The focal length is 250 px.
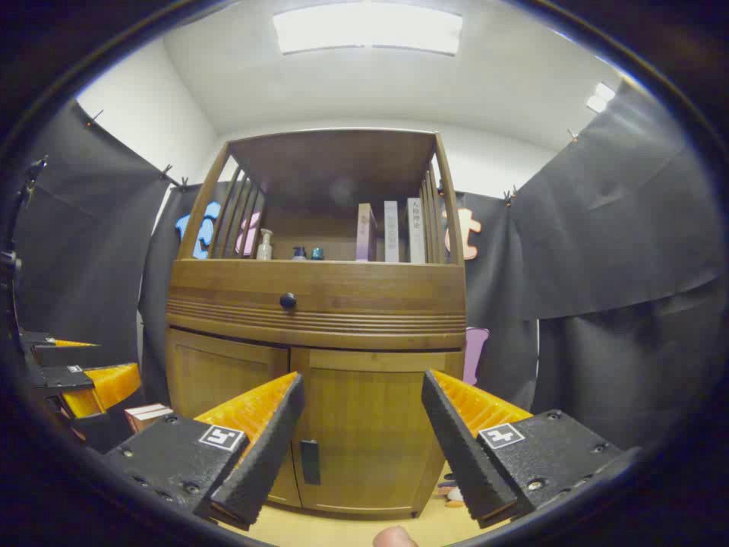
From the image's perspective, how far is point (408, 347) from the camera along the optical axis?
32.7 cm

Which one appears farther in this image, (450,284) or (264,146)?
(264,146)

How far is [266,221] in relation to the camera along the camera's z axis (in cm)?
78.7

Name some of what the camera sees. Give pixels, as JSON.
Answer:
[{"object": "small box", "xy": [146, 415]}]

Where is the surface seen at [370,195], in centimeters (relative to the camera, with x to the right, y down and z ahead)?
(2.0, -29.7, 78.2)

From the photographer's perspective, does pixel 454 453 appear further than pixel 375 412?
No

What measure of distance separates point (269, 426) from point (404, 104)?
8.570 ft

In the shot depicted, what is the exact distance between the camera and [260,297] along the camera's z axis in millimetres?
350

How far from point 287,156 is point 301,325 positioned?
22.48 inches

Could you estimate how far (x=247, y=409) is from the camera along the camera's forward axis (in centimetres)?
8.8

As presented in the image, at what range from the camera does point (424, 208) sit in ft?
2.106

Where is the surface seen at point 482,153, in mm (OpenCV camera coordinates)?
(1130, -1310, 1870)

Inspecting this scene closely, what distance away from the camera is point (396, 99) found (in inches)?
68.72

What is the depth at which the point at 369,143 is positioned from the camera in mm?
574

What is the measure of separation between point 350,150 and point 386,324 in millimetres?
543

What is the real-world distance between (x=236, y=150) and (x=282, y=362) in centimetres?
68.6

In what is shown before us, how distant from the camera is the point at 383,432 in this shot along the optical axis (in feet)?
0.955

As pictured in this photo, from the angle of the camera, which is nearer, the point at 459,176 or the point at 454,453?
the point at 454,453
